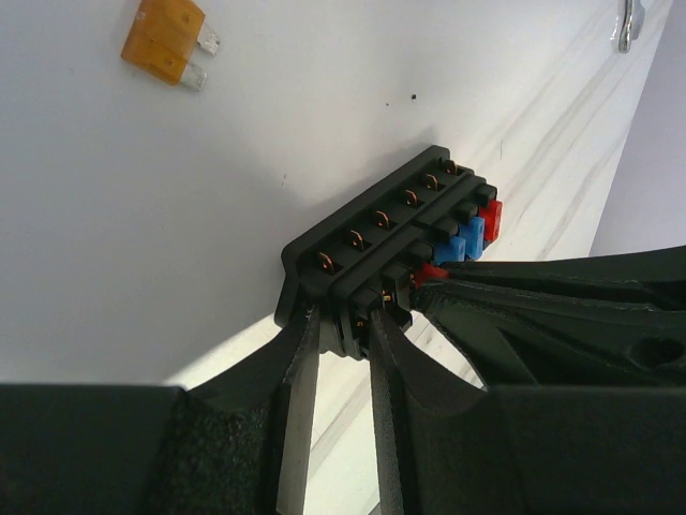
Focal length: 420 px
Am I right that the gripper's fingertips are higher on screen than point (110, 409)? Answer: Yes
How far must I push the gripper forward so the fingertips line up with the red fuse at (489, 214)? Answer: 4.8cm
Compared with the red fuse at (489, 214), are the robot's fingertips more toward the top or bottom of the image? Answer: Bottom
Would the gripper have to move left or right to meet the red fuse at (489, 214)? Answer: Right
